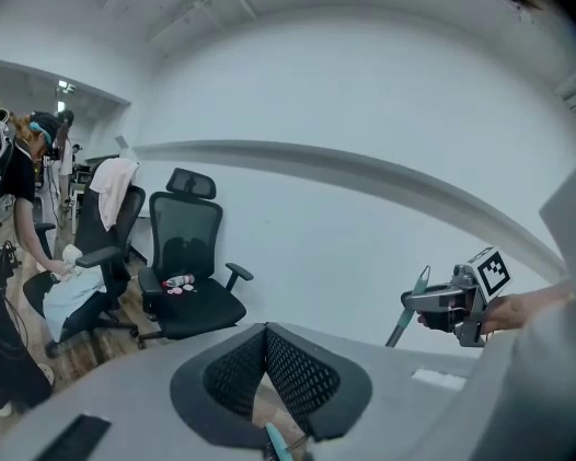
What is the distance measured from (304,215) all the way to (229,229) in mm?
607

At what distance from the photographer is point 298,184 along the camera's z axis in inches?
42.82

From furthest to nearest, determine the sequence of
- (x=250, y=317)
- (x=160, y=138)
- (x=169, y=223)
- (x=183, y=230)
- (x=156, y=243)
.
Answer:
(x=160, y=138) > (x=250, y=317) > (x=183, y=230) > (x=169, y=223) > (x=156, y=243)

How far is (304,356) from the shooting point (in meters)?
0.07

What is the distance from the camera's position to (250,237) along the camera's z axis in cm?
120.4

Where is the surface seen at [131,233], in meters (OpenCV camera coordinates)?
(-2.207, 0.019, 1.769)

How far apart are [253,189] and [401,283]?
45.61 inches

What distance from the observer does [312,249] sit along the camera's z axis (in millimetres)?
1066

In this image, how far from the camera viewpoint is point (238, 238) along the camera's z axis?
4.054ft

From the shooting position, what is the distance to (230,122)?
1.08 meters

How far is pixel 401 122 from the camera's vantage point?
76.0cm

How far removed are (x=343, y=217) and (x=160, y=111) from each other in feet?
7.52

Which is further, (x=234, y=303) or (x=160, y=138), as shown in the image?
(x=160, y=138)

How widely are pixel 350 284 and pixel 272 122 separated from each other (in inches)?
45.20

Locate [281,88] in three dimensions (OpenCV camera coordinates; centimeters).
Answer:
(-1.3, -97.9, 95.6)

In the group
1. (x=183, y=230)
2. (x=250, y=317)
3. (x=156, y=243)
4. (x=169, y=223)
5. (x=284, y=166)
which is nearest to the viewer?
(x=156, y=243)

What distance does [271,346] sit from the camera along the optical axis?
0.309ft

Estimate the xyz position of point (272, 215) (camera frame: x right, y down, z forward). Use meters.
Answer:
(-0.109, -0.107, 1.147)

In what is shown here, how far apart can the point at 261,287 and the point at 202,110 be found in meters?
1.60

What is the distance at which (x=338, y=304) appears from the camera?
101.3 centimetres

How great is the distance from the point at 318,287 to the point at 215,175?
1198 mm

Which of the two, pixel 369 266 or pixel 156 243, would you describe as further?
pixel 369 266

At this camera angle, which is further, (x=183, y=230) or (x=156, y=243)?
(x=183, y=230)
